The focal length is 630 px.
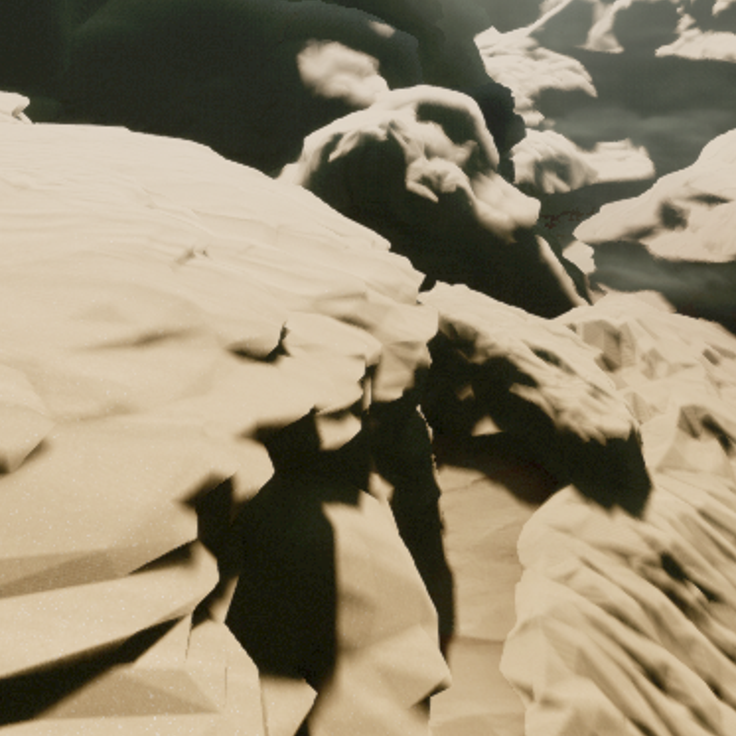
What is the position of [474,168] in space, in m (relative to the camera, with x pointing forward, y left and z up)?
(22.81, -3.90, 7.31)

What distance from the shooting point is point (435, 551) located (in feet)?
37.9

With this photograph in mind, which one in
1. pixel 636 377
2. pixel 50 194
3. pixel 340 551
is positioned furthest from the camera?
pixel 636 377

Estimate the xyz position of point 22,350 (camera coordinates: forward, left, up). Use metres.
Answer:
(6.50, 3.54, 0.19)

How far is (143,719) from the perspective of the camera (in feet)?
15.2

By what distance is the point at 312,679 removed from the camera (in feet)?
22.8

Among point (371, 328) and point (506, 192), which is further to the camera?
point (506, 192)

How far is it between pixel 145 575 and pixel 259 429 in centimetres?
229

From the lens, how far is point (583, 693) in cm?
1003

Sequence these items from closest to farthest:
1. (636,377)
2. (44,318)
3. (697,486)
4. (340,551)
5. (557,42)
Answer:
(44,318)
(340,551)
(697,486)
(636,377)
(557,42)

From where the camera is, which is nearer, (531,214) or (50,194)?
(50,194)

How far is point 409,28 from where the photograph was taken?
3767 centimetres

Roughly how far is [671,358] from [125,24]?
25.7m

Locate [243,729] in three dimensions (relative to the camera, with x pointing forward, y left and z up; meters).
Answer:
(4.79, 0.92, -2.68)

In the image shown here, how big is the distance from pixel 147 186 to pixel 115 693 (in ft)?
34.9

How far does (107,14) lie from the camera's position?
1072 inches

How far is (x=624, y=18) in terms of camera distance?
58.2m

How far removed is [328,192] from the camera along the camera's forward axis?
2012cm

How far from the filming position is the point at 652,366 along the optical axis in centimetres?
1702

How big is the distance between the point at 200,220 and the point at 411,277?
4.67m

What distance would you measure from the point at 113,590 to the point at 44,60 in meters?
28.4

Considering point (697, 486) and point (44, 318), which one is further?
point (697, 486)

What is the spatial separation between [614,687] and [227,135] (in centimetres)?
2326
